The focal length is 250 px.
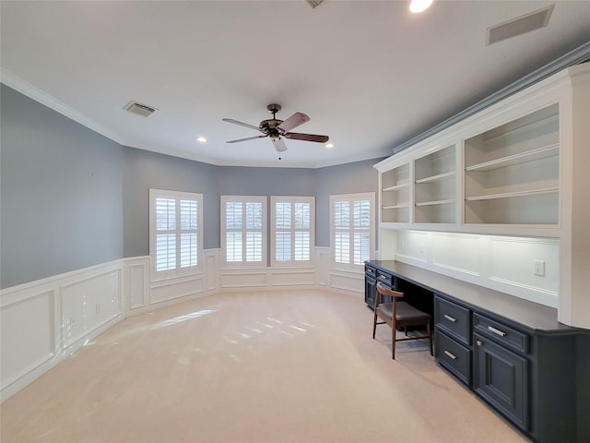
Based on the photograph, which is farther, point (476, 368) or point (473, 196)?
point (473, 196)

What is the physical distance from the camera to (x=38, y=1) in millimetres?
1482

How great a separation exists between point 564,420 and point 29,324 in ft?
14.9

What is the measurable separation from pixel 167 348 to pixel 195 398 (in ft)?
3.72

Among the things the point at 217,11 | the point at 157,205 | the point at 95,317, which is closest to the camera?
the point at 217,11

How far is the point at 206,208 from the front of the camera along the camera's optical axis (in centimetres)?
527

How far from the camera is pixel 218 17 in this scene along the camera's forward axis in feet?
5.19

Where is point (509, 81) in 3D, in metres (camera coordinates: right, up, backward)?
(1.99, 1.30, -2.31)

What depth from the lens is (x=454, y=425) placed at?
6.26 feet

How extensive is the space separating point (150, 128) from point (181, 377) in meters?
3.23

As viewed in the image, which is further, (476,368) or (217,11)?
(476,368)

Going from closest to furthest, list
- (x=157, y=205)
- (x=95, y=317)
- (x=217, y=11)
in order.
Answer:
1. (x=217, y=11)
2. (x=95, y=317)
3. (x=157, y=205)

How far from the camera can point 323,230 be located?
566cm

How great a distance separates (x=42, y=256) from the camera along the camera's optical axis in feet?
8.59

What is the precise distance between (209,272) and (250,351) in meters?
2.69

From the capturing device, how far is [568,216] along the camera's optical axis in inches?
66.7

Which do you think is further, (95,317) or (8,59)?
(95,317)

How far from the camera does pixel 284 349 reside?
307 cm

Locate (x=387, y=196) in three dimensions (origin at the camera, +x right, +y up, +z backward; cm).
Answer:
(166, 46, -445)

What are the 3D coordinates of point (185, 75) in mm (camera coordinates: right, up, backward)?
(-975, 1303, -2211)

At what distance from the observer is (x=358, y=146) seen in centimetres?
444

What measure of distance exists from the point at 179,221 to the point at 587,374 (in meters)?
5.38

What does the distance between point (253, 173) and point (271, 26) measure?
158 inches
